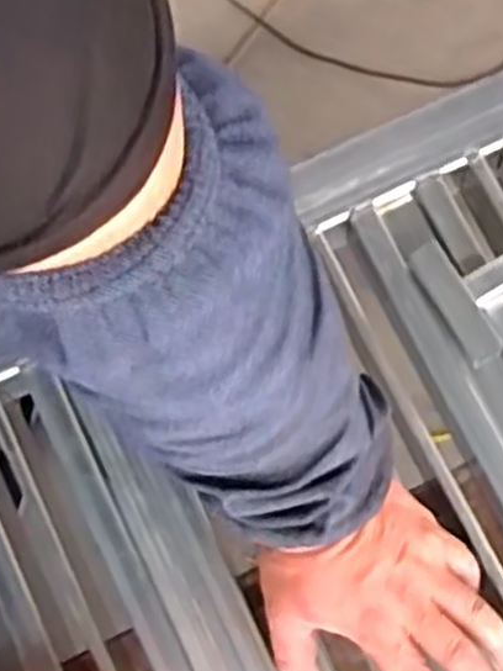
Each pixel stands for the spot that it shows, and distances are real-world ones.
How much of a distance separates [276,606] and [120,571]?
11.0cm

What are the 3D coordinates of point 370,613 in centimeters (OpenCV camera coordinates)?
(6.8, 15.9, 50.8)

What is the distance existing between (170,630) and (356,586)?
132 mm

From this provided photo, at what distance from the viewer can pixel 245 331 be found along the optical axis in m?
0.327

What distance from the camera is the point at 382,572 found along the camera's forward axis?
0.515 m

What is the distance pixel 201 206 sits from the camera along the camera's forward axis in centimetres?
29.2

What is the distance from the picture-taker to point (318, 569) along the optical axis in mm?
516

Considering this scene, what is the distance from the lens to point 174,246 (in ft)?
0.941

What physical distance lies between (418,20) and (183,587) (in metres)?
1.246

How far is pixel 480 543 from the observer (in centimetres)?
55.6

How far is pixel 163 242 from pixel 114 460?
0.349 metres

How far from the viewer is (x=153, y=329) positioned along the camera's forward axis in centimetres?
30.6

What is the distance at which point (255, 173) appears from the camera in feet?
1.045

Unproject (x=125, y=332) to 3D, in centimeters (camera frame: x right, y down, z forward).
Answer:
(-4.0, 0.0, 30.6)

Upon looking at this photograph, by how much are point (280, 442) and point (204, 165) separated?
0.148m

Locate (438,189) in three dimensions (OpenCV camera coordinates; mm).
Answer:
(128, -98, 635)

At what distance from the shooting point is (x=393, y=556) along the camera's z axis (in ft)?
1.703
